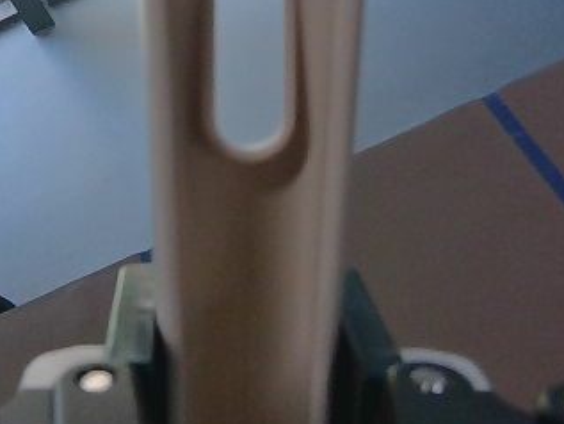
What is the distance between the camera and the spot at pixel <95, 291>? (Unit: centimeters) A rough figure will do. 52 centimeters
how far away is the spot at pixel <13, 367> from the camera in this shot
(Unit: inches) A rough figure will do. 20 inches
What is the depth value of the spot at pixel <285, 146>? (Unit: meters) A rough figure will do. 0.14 meters
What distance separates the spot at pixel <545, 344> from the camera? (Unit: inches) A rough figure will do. 18 inches
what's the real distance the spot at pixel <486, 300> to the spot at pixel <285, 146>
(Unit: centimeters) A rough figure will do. 36 centimeters
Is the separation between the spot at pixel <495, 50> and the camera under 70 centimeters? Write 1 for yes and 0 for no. 0
